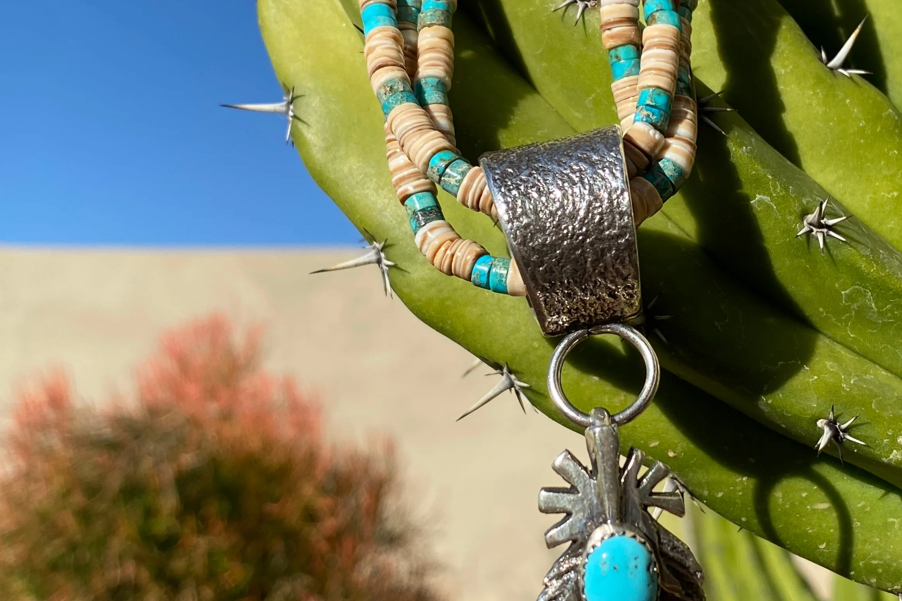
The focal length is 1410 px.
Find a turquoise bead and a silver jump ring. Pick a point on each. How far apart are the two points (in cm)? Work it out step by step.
Turquoise bead: pixel (621, 580), depth: about 15.0 cm
Silver jump ring: pixel (603, 331), depth: about 15.5 cm
Gap in the image plane: about 2.6 cm
Depth gap = 15.5 - 15.0 = 0.5 cm
Distance = sqrt(gap in the image plane^2 + depth gap^2) = sqrt(2.6^2 + 0.5^2) = 2.6 cm
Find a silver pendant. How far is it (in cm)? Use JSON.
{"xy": [614, 553], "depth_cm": 15.0}
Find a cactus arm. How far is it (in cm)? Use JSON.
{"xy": [682, 414], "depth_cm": 17.0}
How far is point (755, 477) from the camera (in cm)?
17.0
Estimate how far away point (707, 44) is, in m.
0.19
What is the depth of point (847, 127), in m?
0.18
